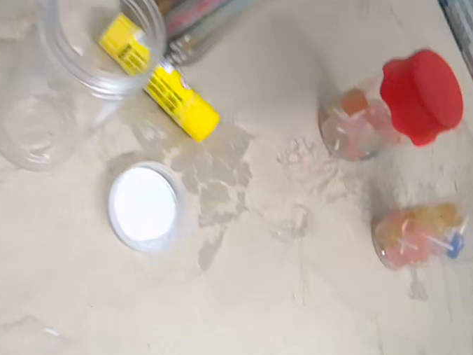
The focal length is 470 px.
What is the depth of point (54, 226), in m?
0.274
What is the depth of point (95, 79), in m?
0.187
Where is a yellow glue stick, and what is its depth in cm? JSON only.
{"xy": [180, 101], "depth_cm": 32.6}
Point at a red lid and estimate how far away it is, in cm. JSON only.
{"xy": [418, 90], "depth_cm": 35.8}
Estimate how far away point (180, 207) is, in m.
0.325
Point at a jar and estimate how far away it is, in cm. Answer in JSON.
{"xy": [64, 87], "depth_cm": 19.7}
